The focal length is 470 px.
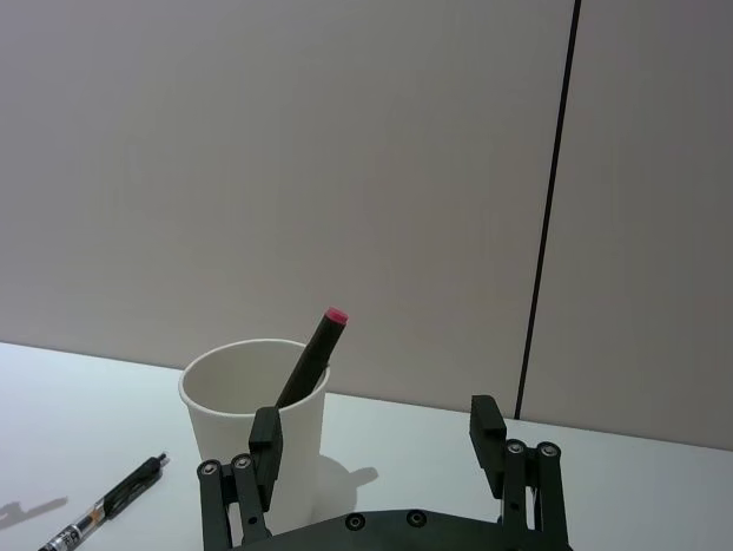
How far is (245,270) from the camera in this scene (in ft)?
1.421

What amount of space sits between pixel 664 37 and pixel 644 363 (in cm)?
23.7

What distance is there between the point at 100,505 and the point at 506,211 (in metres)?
0.353

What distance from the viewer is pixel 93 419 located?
1.342 ft

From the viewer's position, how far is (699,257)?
1.089 feet

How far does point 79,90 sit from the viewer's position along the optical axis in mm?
408

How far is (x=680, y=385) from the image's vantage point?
369 mm

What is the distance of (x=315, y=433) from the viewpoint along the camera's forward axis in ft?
0.912

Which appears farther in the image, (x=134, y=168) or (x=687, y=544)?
(x=134, y=168)

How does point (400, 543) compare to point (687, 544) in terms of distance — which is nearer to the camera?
point (400, 543)

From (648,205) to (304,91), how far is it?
26.8cm

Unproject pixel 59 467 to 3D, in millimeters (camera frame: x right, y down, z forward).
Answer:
(-236, 148, 352)

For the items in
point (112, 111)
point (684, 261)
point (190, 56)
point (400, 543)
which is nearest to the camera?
point (400, 543)

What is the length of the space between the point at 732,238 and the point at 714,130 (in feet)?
0.253

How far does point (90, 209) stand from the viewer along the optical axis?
451 mm

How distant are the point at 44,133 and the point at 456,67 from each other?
1.254 ft

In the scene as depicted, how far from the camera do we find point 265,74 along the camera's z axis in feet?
1.192

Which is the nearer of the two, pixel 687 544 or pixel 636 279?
pixel 687 544

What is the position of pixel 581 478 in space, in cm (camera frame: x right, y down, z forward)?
(16.2, 15.3, 34.7)

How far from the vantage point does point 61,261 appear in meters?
0.483

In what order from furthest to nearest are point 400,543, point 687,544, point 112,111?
point 112,111 → point 687,544 → point 400,543

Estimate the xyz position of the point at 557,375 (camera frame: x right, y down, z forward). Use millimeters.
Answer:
(163, 85, 393)

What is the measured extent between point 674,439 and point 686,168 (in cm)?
22.7
